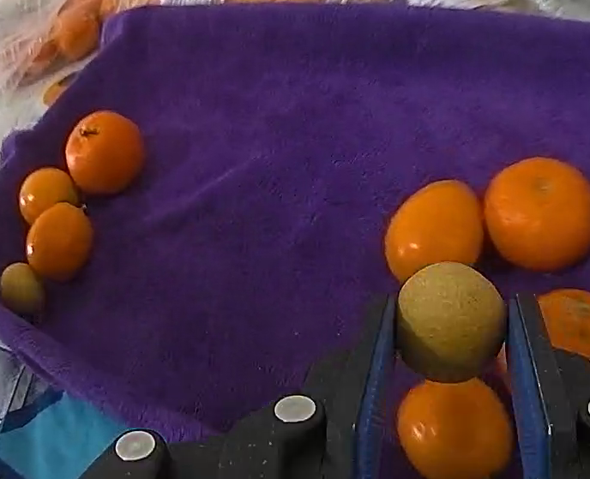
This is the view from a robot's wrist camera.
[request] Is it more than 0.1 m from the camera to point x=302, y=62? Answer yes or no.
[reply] Yes.
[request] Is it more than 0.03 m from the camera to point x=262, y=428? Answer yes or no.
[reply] Yes.
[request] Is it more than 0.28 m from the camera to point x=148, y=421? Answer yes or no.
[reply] No.
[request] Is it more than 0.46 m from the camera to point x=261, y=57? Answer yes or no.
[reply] No.
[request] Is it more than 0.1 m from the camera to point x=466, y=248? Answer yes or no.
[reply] Yes.
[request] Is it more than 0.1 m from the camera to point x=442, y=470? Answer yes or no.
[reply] Yes.
